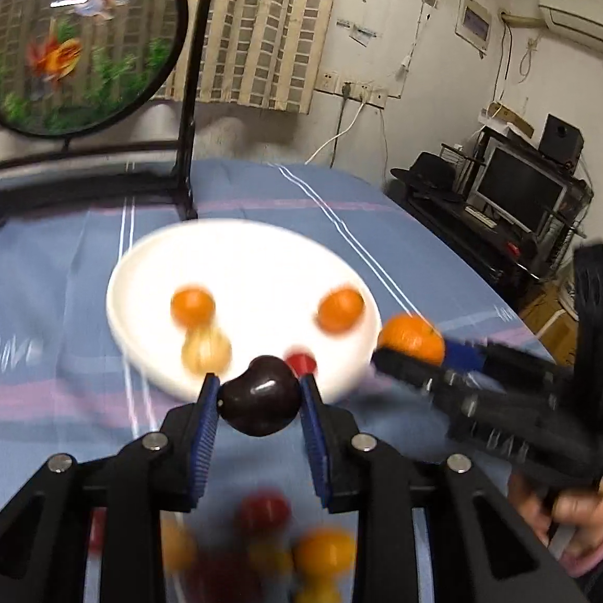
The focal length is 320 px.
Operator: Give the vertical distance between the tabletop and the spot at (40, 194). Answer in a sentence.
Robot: It's 3.6 centimetres up.
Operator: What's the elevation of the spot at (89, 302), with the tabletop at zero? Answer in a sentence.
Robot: Its height is 0.0 centimetres.
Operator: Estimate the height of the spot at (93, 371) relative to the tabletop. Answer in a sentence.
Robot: It's 0.0 centimetres up.
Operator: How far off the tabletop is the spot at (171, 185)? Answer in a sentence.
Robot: Its height is 2.7 centimetres.
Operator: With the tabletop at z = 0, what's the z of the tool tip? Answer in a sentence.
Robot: The tips are 10.2 centimetres up.
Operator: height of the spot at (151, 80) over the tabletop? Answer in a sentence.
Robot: Its height is 18.1 centimetres.
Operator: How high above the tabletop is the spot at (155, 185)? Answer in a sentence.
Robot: Its height is 2.9 centimetres.
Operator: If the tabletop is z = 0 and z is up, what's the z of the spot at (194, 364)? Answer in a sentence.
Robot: Its height is 2.8 centimetres.
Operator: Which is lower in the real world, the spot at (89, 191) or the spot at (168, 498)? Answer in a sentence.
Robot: The spot at (89, 191) is lower.
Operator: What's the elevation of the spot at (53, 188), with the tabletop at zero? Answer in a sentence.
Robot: It's 4.2 centimetres up.
